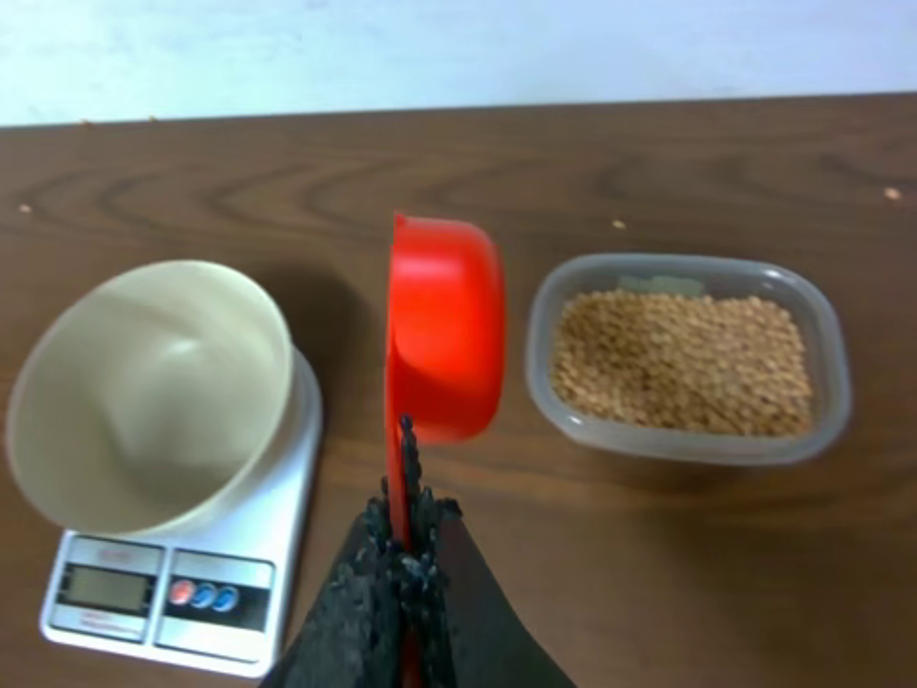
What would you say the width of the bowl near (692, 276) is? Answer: 16.3 centimeters, roughly.
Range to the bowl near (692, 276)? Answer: 36.4 centimeters from the camera.
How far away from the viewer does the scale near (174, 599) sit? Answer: About 36.9 centimeters from the camera.
